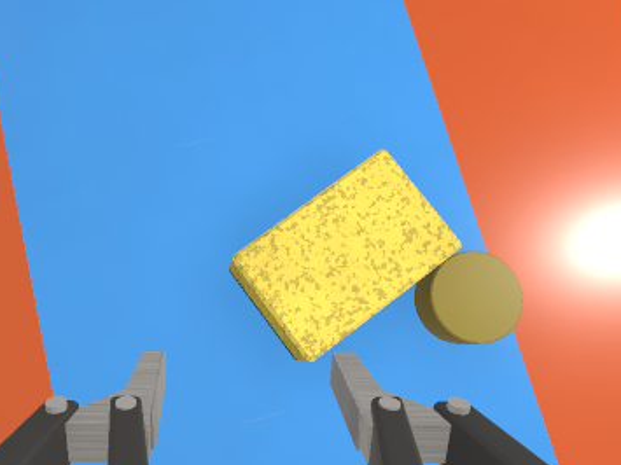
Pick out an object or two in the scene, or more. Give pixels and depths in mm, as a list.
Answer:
- sponge (343, 256): 269 mm
- cylinder (469, 299): 292 mm

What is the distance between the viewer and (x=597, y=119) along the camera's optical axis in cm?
35.8

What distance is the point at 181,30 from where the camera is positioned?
317 millimetres

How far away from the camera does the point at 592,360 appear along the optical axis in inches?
12.75

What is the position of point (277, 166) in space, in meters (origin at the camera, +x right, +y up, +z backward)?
(-0.021, 0.038, -0.311)

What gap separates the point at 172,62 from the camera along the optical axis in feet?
1.023

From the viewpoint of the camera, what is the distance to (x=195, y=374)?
276mm

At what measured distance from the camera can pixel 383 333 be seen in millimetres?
303

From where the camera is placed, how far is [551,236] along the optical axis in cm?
33.6

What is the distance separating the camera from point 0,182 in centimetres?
27.6
